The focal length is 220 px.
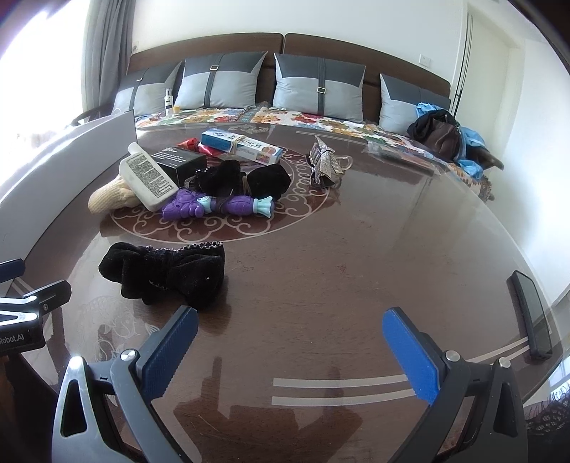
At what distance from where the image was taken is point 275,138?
0.475 meters

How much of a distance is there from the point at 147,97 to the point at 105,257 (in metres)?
1.603

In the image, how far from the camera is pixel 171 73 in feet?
3.372

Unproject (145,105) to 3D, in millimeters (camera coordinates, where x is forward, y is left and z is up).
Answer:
(1047, 988, 965)

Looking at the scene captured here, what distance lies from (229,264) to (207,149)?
0.253 metres

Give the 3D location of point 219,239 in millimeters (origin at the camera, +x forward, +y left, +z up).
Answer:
(217, 70, 5)

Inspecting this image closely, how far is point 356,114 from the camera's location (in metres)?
1.135

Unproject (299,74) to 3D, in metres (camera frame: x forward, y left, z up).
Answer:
(1.021, -0.064, 1.011)

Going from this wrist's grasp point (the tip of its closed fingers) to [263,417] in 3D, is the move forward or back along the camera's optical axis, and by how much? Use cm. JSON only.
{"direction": "back", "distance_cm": 2.3}

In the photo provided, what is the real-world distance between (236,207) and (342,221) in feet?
0.416

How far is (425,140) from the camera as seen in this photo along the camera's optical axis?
3.282 ft

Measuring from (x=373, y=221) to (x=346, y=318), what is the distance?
0.149 m

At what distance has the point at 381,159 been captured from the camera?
1.534 feet

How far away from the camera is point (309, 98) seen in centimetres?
107.1

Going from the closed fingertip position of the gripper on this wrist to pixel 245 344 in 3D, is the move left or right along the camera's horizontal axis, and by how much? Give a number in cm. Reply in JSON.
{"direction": "left", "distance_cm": 3.2}

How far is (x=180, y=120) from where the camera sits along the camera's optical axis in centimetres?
87.2

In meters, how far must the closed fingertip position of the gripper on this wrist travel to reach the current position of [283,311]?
0.041

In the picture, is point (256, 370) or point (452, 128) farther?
point (452, 128)

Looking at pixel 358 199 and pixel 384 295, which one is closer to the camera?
pixel 384 295

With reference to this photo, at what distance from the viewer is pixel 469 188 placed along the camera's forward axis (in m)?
0.473

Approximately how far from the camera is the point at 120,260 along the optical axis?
124mm

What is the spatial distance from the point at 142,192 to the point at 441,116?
1.471 metres

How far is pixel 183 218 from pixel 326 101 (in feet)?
4.007

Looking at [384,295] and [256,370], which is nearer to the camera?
[256,370]

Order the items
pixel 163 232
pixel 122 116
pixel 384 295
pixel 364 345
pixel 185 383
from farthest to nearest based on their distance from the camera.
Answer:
pixel 122 116 → pixel 163 232 → pixel 384 295 → pixel 364 345 → pixel 185 383

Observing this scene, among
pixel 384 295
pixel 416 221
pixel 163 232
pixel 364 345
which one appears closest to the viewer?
pixel 364 345

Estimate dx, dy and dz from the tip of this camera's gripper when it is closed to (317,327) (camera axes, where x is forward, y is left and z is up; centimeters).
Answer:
(3.0, -2.2, -2.7)
